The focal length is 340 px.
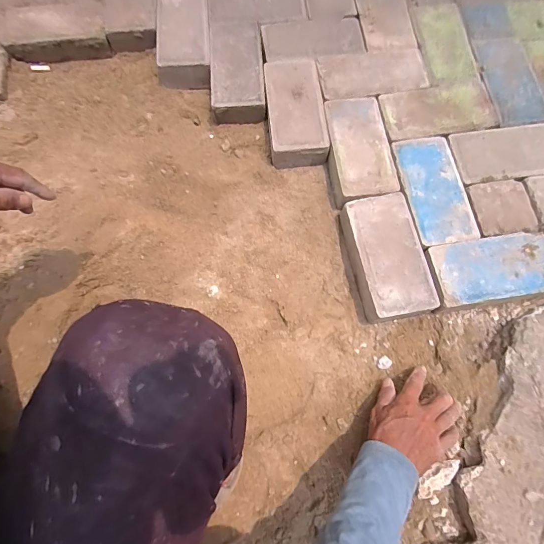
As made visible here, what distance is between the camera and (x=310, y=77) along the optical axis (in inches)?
26.67

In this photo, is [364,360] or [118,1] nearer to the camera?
[364,360]

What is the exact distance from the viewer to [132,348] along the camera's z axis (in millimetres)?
183

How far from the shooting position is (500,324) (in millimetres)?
585

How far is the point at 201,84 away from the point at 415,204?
1.642 ft

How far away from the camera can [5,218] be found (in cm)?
62.5

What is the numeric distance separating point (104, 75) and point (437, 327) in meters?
0.841

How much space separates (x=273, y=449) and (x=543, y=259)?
533 mm

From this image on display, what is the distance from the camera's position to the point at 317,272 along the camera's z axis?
620 millimetres

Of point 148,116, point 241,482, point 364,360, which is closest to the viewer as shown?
point 241,482

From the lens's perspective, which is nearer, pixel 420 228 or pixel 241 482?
pixel 241 482

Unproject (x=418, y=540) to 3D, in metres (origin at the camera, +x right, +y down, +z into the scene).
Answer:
(0.208, 0.382, 0.478)

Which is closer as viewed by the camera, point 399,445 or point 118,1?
point 399,445

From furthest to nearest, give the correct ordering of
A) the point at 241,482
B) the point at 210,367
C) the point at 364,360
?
1. the point at 364,360
2. the point at 241,482
3. the point at 210,367

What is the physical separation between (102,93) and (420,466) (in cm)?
87.1

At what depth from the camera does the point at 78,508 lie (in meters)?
0.181

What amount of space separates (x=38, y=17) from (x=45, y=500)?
0.921m

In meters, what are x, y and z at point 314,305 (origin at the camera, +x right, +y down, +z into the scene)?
(0.076, 0.059, 0.600)

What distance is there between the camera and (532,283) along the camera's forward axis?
548 millimetres

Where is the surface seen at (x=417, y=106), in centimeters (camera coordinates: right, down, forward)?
(27.9, -31.7, 66.3)

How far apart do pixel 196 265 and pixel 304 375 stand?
271mm

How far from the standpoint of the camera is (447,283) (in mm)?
547

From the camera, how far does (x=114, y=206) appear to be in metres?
0.644
